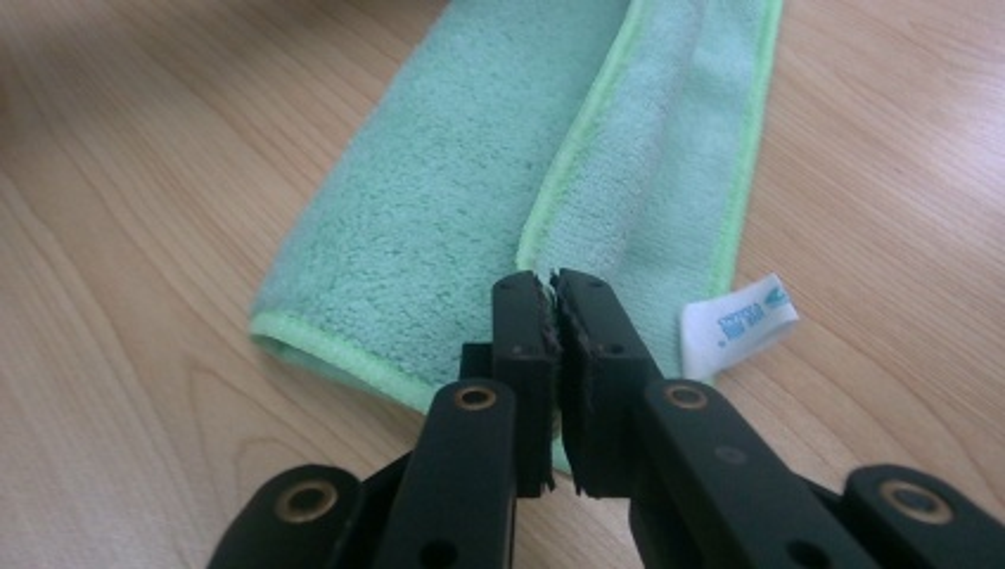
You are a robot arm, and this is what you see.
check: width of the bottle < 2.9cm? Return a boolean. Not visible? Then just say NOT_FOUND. NOT_FOUND
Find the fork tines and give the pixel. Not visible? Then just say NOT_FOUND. NOT_FOUND
